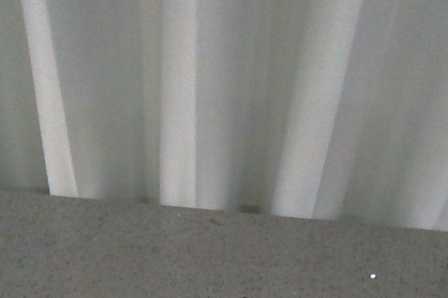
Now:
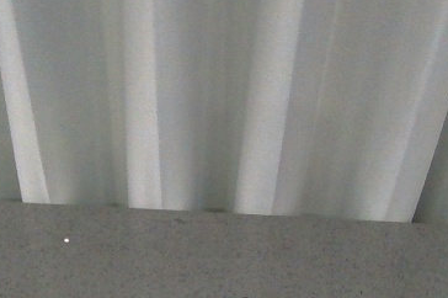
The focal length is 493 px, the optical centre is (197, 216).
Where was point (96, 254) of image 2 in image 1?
[126, 256]
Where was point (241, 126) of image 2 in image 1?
[285, 123]
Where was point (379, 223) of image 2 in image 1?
[428, 232]
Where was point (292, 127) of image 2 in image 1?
[340, 127]
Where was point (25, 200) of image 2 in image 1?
[52, 193]
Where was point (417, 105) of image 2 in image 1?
out of view
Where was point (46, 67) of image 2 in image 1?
[78, 55]
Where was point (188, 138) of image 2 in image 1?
[227, 134]
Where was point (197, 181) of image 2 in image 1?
[234, 179]
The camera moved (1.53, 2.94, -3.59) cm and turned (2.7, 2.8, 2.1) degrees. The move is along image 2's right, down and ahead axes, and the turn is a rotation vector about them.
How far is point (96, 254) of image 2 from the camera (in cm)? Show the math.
In image 1: (126, 256)
Lens distortion: small
With the camera's turn undone = (126, 256) rotated by (-2.7, -2.8, -2.1) degrees = (103, 283)
Disparity in y = 283 - 254 = 29 px
Pixels from centre = 283 - 216 = 67 px
Depth = (focal length × move down - pixels from centre × move ahead) / disparity = (493 × 2.94 - 67 × (-3.59)) / 29 = (1449.42 - (-240.53)) / 29 = 1689.95 / 29 = 58.3 cm
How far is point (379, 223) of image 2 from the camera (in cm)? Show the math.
In image 1: (428, 232)
Lens distortion: small
With the camera's turn undone = (428, 232) rotated by (-2.7, -2.8, -2.1) degrees = (401, 247)
Disparity in y = 247 - 223 = 24 px
Pixels from centre = 247 - 216 = 31 px
Depth = (focal length × move down - pixels from centre × move ahead) / disparity = (493 × 2.94 - 31 × (-3.59)) / 24 = (1449.42 - (-111.29)) / 24 = 1560.71 / 24 = 65.0 cm
